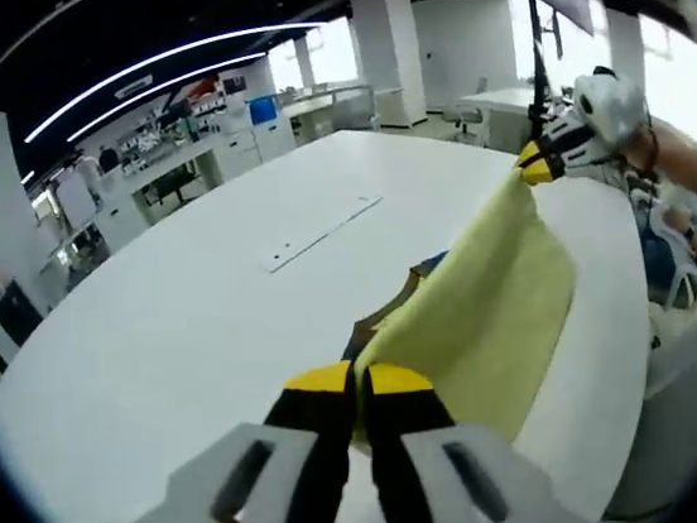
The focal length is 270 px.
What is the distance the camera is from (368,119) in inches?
95.02

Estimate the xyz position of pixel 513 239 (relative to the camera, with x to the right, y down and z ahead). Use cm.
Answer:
(17.0, -2.2, 23.9)

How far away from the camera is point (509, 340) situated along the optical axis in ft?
0.67

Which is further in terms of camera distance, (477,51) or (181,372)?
(477,51)

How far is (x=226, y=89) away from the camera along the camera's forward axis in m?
3.80

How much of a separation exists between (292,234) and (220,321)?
0.23 m

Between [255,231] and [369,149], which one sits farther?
[369,149]

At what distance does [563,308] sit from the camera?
0.811ft

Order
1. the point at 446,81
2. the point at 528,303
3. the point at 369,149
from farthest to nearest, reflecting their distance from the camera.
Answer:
the point at 446,81 → the point at 369,149 → the point at 528,303

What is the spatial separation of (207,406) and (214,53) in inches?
282.95

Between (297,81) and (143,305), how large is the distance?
274.93 inches

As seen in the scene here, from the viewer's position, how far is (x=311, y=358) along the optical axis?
0.986ft

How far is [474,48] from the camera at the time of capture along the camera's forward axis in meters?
3.19

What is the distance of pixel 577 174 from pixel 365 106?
2642 mm

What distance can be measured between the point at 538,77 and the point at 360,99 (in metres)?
2.15

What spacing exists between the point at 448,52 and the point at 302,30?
3.60 metres

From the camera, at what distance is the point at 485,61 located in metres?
3.22

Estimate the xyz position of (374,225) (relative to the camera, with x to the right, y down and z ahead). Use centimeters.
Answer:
(4.8, -6.7, 49.2)

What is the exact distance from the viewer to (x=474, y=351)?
0.18m

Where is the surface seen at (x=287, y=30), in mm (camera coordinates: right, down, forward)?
(-1539, -5548, 4546)

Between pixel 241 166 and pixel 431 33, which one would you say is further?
pixel 431 33

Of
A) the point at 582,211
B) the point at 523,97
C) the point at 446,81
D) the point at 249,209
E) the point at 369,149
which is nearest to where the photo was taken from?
the point at 582,211

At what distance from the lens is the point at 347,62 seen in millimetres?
4442
